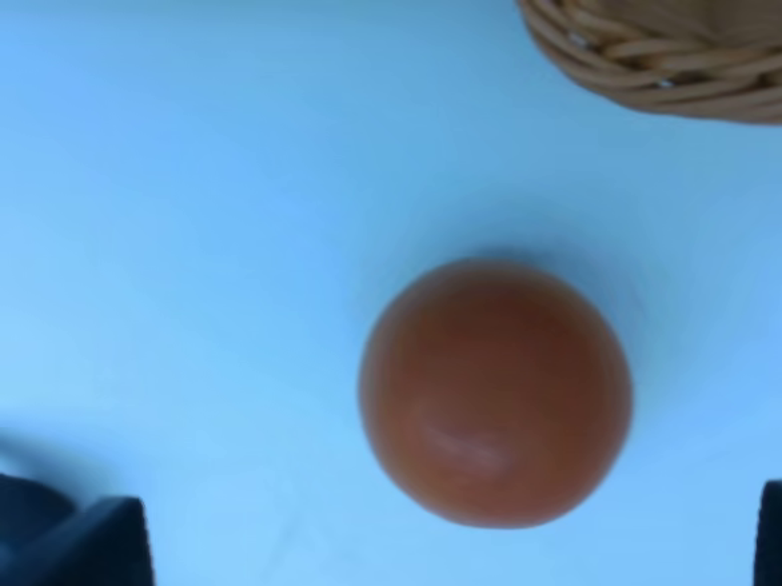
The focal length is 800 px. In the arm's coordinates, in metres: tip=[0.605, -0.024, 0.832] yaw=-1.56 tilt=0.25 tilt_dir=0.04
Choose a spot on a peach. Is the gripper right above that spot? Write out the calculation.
Peach: at (495, 390)
Going straight down, the gripper lands at: (448, 427)
Offset right in the picture ≈ 0.010 m
Offset up in the picture ≈ 0.008 m
Picture right, in the arm's axes = (cos(yaw), sin(yaw)) = (cos(-1.56), sin(-1.56)) = (0.011, -1.000)
Picture up, in the arm's axes = (-sin(yaw), cos(yaw)) = (1.000, 0.011)
Move = offset right × picture right + offset up × picture up = 0.010 × (0.011, -1.000) + 0.008 × (1.000, 0.011) = (0.008, -0.010) m
New position = tip + move = (0.605, -0.024) + (0.008, -0.010) = (0.613, -0.034) m
Length of the move = √(0.008² + (-0.010)²) = 0.013 m
Lined up (within 0.02 m)? 0.013 < 0.02, so yes
